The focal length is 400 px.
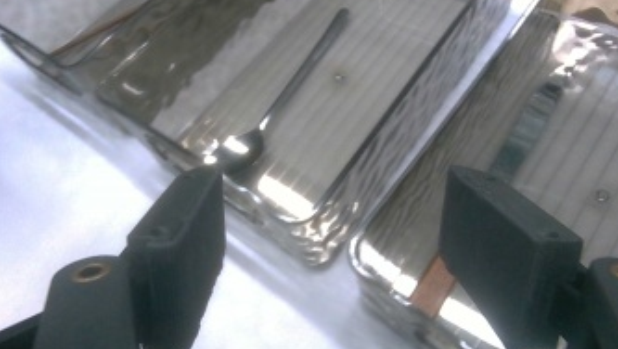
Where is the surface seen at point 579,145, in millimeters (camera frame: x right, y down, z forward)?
(163, -18, 247)

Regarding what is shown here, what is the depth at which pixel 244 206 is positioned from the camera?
22.6 cm

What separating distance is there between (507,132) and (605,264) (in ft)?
0.682

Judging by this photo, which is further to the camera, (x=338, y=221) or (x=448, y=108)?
(x=448, y=108)

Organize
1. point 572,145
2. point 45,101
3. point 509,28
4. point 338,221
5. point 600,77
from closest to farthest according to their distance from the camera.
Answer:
point 338,221
point 572,145
point 600,77
point 509,28
point 45,101

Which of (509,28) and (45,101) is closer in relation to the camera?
(509,28)

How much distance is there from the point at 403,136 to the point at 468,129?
36 mm

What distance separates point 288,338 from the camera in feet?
0.720

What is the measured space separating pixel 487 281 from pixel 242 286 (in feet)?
0.581

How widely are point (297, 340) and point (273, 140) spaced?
0.132 metres

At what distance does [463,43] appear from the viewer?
0.785 feet

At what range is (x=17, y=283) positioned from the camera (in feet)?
0.850

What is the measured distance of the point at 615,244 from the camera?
0.216 metres

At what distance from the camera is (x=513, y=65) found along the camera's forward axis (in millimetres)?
240

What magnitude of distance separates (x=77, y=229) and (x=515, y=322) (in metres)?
0.280

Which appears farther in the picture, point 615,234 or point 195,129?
point 195,129

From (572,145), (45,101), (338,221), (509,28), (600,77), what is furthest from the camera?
(45,101)

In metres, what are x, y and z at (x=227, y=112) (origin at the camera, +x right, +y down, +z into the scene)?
(-0.062, -0.047, 0.302)

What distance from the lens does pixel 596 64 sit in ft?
0.903

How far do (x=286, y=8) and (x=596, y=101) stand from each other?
240 millimetres

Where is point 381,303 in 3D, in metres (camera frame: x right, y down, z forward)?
(0.033, 0.060, 0.189)

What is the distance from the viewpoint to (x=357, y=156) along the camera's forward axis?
0.179 metres

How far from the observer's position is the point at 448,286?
0.709 ft
